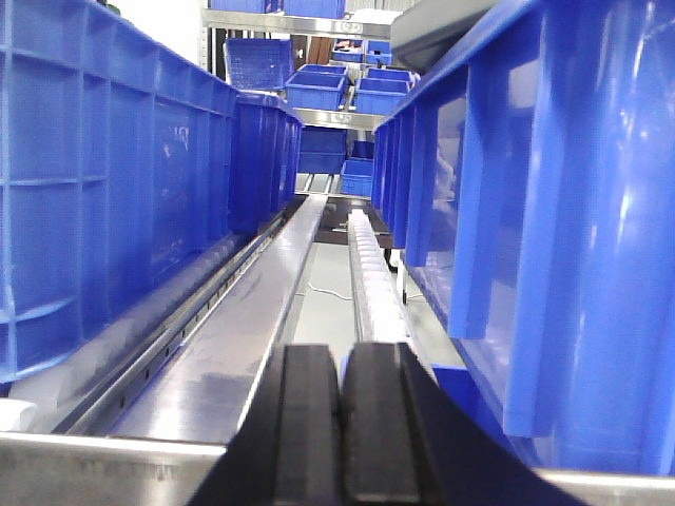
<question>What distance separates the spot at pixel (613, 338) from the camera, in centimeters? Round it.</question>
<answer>Looks like 17 cm.</answer>
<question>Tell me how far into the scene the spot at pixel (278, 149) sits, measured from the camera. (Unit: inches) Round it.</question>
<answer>I'd estimate 30 in.</answer>
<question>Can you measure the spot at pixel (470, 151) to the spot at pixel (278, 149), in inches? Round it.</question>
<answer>That's roughly 20 in.</answer>
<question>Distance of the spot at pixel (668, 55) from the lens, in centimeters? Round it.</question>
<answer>Its depth is about 14 cm.</answer>
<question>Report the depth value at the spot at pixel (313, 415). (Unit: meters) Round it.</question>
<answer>About 0.08 m from the camera.</answer>
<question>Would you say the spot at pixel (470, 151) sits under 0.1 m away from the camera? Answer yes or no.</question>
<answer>no</answer>
